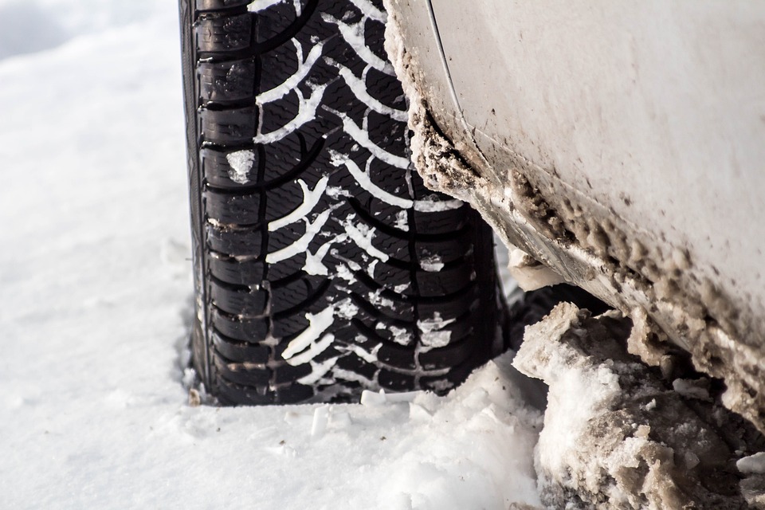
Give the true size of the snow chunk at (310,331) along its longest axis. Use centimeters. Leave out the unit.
4.7

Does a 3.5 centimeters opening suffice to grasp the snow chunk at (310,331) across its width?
yes

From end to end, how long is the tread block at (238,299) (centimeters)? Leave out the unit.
3.7

